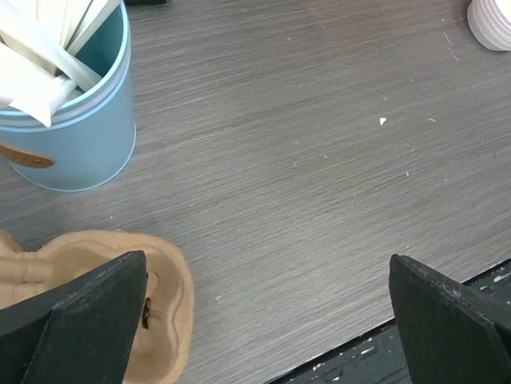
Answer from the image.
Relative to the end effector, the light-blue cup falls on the left.
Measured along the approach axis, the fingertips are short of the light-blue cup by 11 centimetres.
